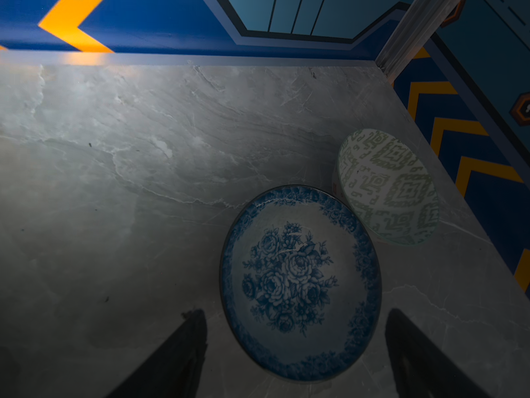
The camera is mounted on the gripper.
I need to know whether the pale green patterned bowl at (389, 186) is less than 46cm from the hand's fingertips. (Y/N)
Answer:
Y
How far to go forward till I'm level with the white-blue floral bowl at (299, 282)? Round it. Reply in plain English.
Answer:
Depth-wise, along the approach, the white-blue floral bowl at (299, 282) lies in front of the fingers by 8cm.
